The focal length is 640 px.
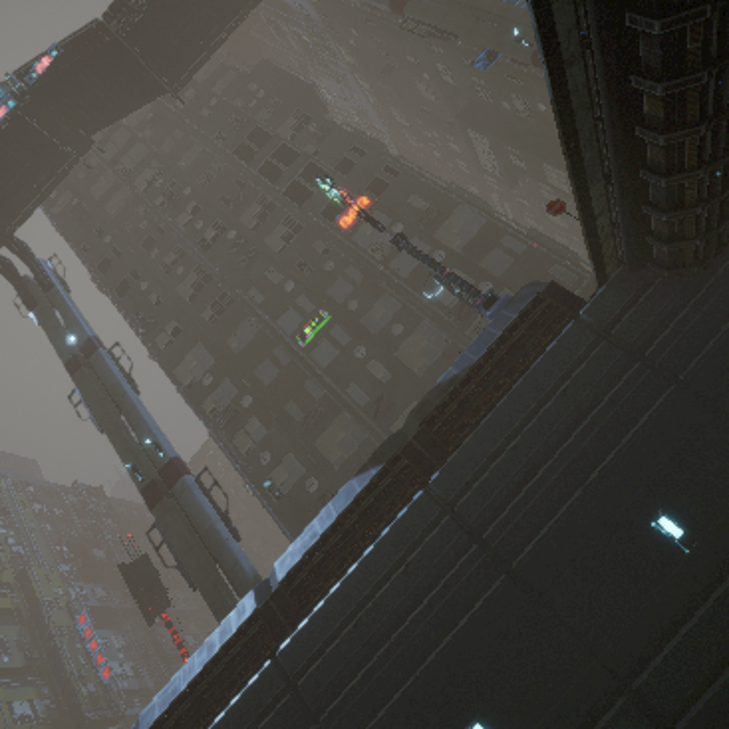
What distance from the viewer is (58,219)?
44850 mm

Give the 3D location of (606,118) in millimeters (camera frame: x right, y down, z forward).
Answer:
(4407, -4577, 11660)

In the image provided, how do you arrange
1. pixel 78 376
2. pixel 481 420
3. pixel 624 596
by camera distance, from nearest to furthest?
1. pixel 624 596
2. pixel 481 420
3. pixel 78 376

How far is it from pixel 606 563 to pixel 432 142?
1639 inches

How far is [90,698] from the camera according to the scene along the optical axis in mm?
54837

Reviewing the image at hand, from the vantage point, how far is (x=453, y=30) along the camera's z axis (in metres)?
28.4

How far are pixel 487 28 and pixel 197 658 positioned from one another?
88.5 feet

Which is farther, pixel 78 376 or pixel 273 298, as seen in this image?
pixel 273 298

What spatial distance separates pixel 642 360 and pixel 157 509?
741 inches

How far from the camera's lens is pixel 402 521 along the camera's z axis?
56.6 feet

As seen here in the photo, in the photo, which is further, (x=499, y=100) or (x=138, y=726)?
(x=499, y=100)

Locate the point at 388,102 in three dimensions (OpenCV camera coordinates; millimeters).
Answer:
(1802, -21305, 49628)

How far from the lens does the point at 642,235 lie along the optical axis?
15331 mm

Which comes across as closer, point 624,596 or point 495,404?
point 624,596

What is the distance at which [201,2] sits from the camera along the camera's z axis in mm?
31050

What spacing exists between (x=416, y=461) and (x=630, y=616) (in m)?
6.03

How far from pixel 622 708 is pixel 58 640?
184ft

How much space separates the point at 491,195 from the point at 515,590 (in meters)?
41.2

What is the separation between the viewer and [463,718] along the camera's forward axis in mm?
15518

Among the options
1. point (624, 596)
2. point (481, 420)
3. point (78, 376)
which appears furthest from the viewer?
point (78, 376)

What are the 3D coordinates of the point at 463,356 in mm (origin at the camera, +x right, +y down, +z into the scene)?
(2845, -342, 19124)

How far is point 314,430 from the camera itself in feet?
106

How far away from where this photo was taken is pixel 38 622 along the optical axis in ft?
188
